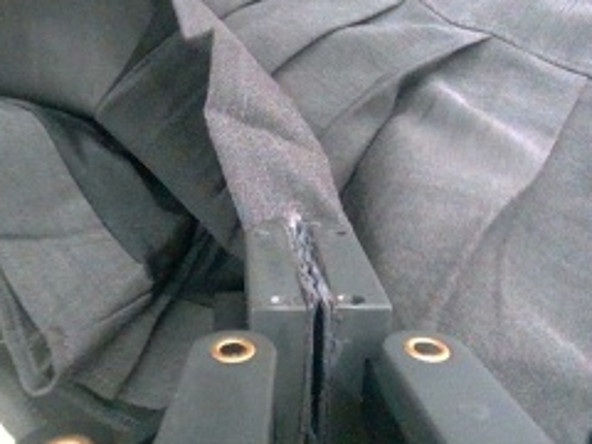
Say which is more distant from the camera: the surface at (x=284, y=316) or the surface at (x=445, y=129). surface at (x=445, y=129)
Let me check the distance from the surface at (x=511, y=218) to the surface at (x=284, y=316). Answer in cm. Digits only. 19.6
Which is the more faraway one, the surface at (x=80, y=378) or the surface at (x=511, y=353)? surface at (x=511, y=353)
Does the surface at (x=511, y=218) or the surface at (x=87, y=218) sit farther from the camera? surface at (x=511, y=218)
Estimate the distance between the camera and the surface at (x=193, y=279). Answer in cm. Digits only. 20.6
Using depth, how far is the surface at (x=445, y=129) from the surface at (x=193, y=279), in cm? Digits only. 14.7
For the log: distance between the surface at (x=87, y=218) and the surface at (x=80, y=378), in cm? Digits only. 6.2
